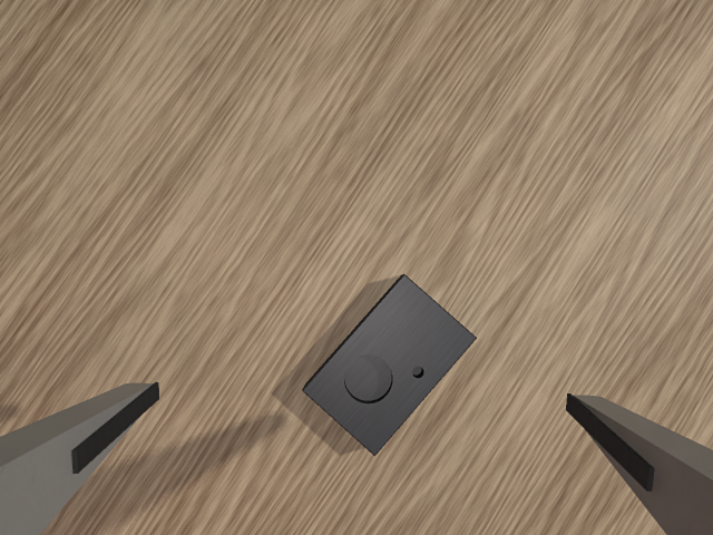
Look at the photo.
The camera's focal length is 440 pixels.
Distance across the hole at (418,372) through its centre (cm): 0.5
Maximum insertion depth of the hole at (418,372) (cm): 0.7
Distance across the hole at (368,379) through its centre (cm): 2.0
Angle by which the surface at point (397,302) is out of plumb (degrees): 90
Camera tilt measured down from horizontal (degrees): 87
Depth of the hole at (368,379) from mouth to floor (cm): 0.5
